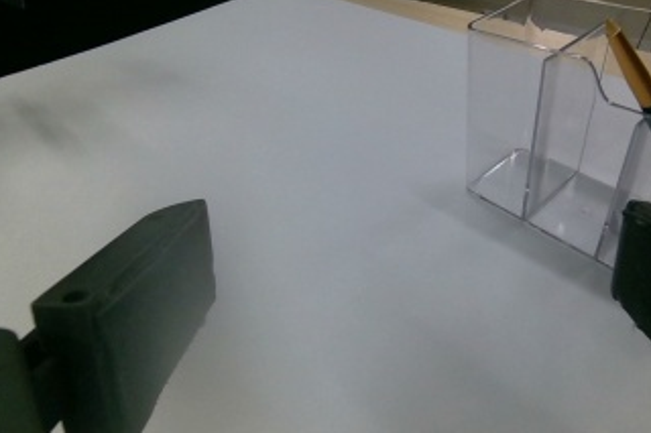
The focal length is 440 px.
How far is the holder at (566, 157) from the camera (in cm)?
19.8
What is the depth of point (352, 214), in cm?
26.3
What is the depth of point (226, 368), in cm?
19.6
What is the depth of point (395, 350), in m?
0.193
